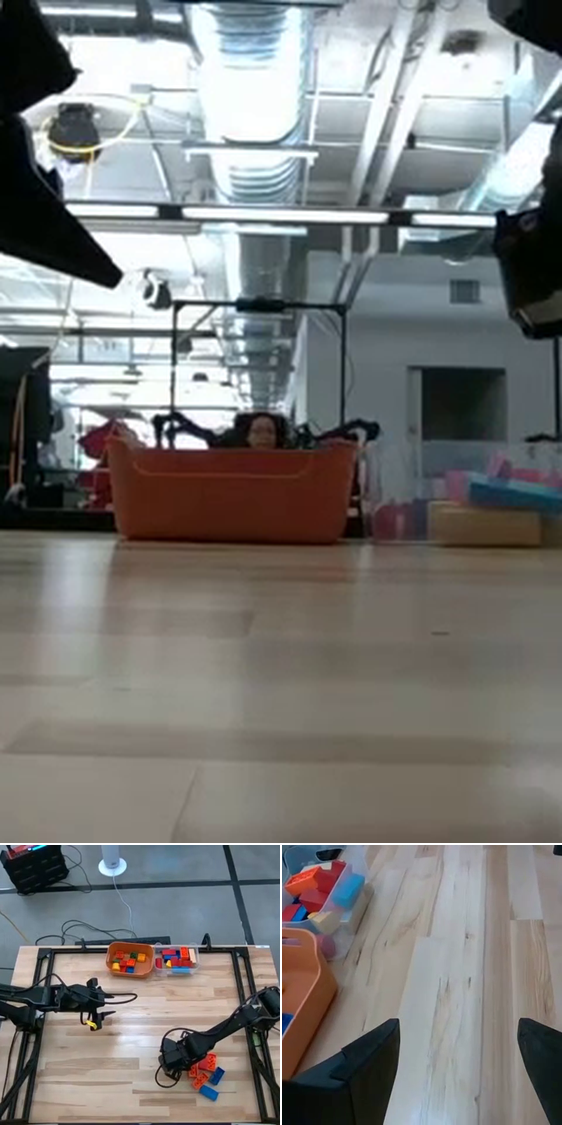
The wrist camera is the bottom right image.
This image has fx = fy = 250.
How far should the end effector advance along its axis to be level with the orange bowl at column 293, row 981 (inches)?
9.3in
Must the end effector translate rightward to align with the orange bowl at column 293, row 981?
No
